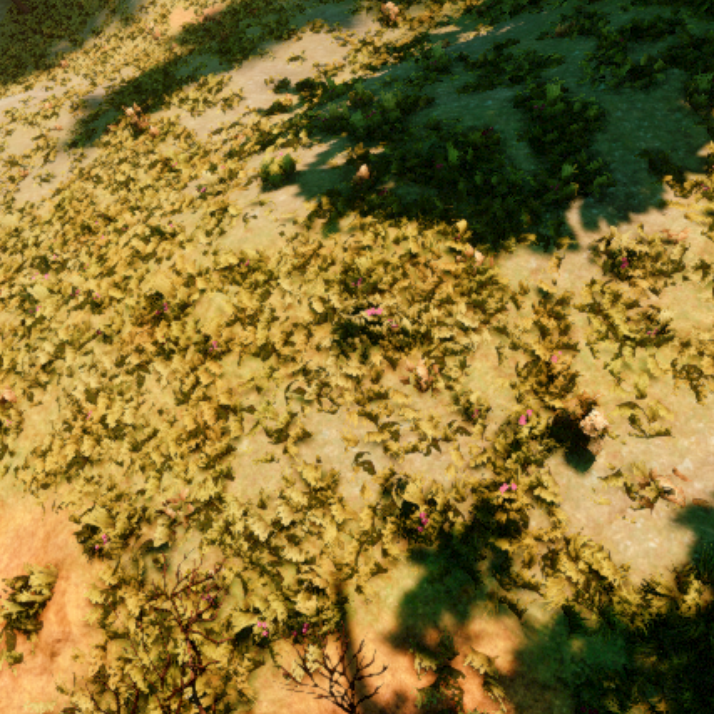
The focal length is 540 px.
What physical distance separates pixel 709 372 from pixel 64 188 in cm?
1624

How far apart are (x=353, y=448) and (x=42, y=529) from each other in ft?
13.2

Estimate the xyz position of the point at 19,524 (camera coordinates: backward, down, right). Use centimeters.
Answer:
(-681, 211, -431)

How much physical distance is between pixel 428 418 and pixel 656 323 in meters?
3.07

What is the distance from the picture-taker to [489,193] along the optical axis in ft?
24.5

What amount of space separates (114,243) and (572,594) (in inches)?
375

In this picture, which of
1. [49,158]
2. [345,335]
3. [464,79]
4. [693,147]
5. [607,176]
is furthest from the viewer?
[49,158]

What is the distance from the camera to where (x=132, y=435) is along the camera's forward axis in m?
6.77

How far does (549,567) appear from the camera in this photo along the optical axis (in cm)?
539

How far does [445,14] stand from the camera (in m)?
16.7

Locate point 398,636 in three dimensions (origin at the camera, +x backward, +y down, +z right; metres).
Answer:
(-5.44, 2.73, 0.40)

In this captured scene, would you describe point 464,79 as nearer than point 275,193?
No

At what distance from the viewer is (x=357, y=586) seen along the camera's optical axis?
567 cm

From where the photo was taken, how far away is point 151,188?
515 inches

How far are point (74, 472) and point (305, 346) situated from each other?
3323mm

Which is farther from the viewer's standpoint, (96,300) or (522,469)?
(96,300)

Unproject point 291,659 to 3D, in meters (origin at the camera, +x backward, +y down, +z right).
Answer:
(-5.58, 3.05, -0.67)

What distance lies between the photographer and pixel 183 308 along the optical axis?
7550 millimetres

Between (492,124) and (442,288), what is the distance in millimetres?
3405

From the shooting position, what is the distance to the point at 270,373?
267 inches

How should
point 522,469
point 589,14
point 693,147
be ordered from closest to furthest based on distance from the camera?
1. point 522,469
2. point 693,147
3. point 589,14

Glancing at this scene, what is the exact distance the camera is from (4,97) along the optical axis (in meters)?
22.4
